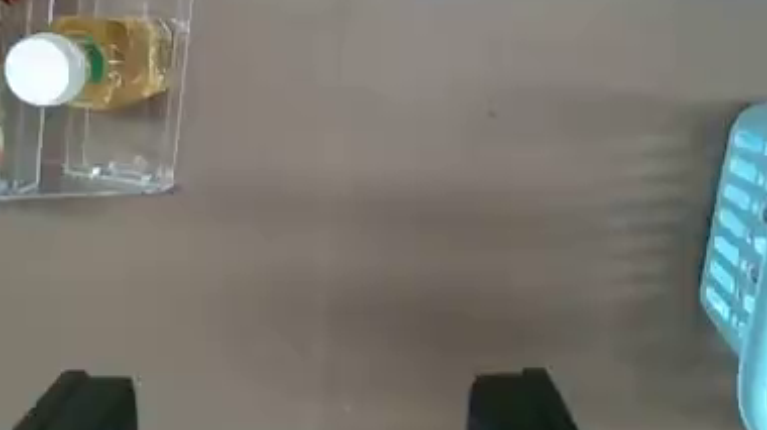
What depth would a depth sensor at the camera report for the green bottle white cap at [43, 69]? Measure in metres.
0.434 m
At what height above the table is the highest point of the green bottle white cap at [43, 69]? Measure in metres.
0.163 m
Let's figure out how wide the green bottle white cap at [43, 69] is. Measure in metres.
0.044 m
